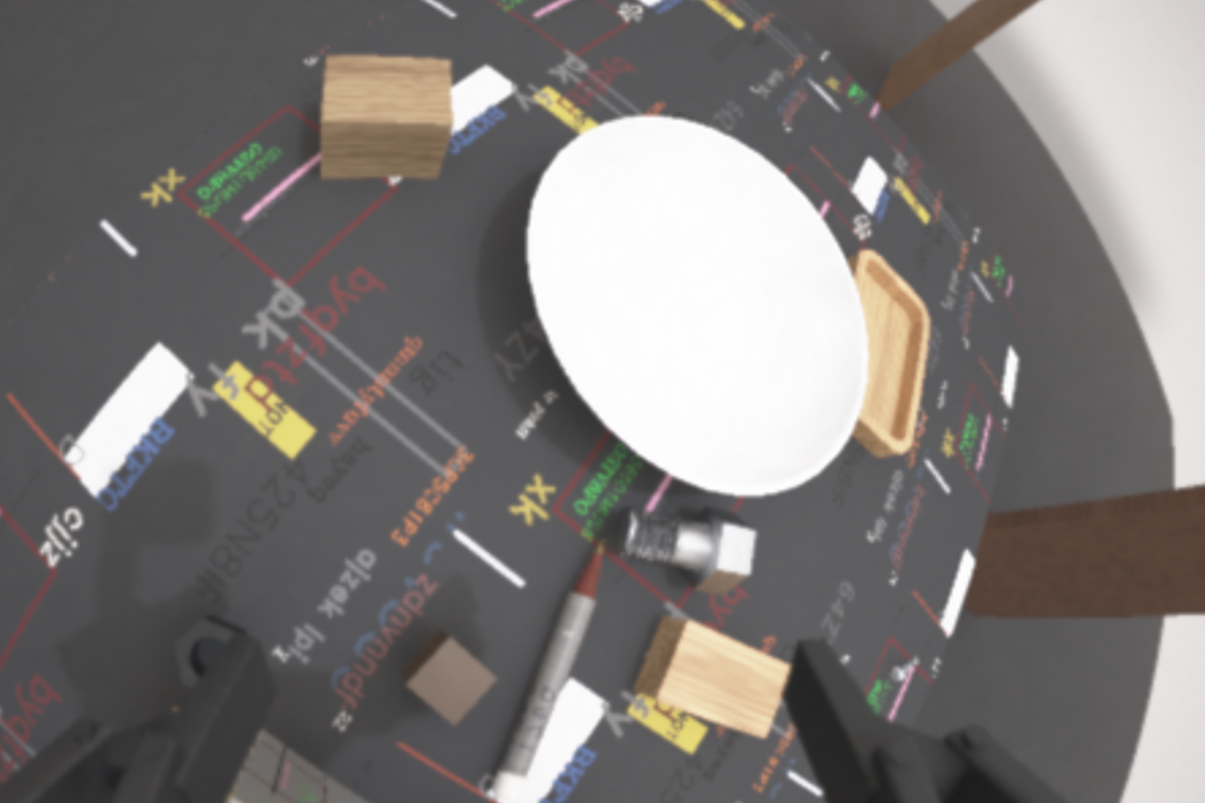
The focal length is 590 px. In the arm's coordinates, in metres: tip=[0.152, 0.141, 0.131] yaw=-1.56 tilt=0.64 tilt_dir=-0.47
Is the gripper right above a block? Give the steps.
Block: pixel (447, 676)
Spot straight below the gripper: (428, 612)
Gap right in the image ≈ 0.003 m
Gap up in the image ≈ -0.020 m
Image right, in the arm's axes = (cos(yaw), sin(yaw)) = (cos(-1.56), sin(-1.56)) = (0.011, -1.000)
Image up, in the arm's axes = (-sin(yaw), cos(yaw)) = (1.000, 0.011)
Move = gap right × image right + gap up × image up = 0.003 × (0.011, -1.000) + (-0.020) × (1.000, 0.011) = (-0.020, -0.003) m
Target = tip + move = (0.152, 0.141) + (-0.020, -0.003) = (0.132, 0.138) m
Distance to move = √((-0.020)² + (-0.003)²) = 0.02022 m
Lined up (within 0.02 m)? 0.02022 ≥ 0.02, so no
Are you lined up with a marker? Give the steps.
Marker: pixel (548, 681)
Spot straight below the gripper: (428, 612)
Gap right in the image ≈ 0.044 m
Gap up in the image ≈ -0.026 m
Image right, in the arm's axes = (cos(yaw), sin(yaw)) = (cos(-1.56), sin(-1.56)) = (0.011, -1.000)
Image up, in the arm's axes = (-sin(yaw), cos(yaw)) = (1.000, 0.011)
Move = gap right × image right + gap up × image up = 0.044 × (0.011, -1.000) + (-0.026) × (1.000, 0.011) = (-0.026, -0.044) m
Target = tip + move = (0.152, 0.141) + (-0.026, -0.044) = (0.126, 0.097) m
Distance to move = √((-0.026)² + (-0.044)²) = 0.051 m
Lined up (within 0.02 m)? 0.051 ≥ 0.02, so no
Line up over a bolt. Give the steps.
Bolt: pixel (689, 545)
Spot straight below the gripper: (428, 612)
Gap right in the image ≈ 0.098 m
Gap up in the image ≈ 0.025 m
Image right, in the arm's axes = (cos(yaw), sin(yaw)) = (cos(-1.56), sin(-1.56)) = (0.011, -1.000)
Image up, in the arm's axes = (-sin(yaw), cos(yaw)) = (1.000, 0.011)
Move = gap right × image right + gap up × image up = 0.098 × (0.011, -1.000) + 0.025 × (1.000, 0.011) = (0.026, -0.098) m
Target = tip + move = (0.152, 0.141) + (0.026, -0.098) = (0.178, 0.043) m
Distance to move = √(0.026² + (-0.098)²) = 0.101 m
Lined up already (within 0.02 m)? 0.101 ≥ 0.02, so no
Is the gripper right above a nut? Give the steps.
Nut: pixel (191, 654)
Spot straight below the gripper: (428, 612)
Gap right in the image ≈ -0.088 m
Gap up in the image ≈ -0.017 m
Image right, in the arm's axes = (cos(yaw), sin(yaw)) = (cos(-1.56), sin(-1.56)) = (0.011, -1.000)
Image up, in the arm's axes = (-sin(yaw), cos(yaw)) = (1.000, 0.011)
Move = gap right × image right + gap up × image up = -0.088 × (0.011, -1.000) + (-0.017) × (1.000, 0.011) = (-0.018, 0.088) m
Target = tip + move = (0.152, 0.141) + (-0.018, 0.088) = (0.134, 0.229) m
Distance to move = √((-0.018)² + 0.088²) = 0.090 m
Lined up (within 0.02 m)? 0.090 ≥ 0.02, so no
